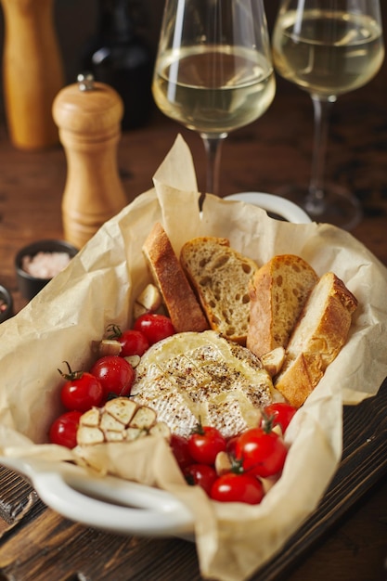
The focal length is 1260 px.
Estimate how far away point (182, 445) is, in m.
0.869
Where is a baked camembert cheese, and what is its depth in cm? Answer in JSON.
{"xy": [203, 382], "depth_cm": 91.4}
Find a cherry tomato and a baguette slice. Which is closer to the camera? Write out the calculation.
Cherry tomato: pixel (238, 488), depth ≈ 82.3 cm
Baguette slice: pixel (316, 338), depth ≈ 91.7 cm
Compare the depths: 82.3 < 91.7
Answer: cherry tomato
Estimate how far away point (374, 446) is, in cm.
91.8
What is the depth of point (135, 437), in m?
0.836
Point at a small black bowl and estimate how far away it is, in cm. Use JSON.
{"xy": [32, 251], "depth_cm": 111.6}
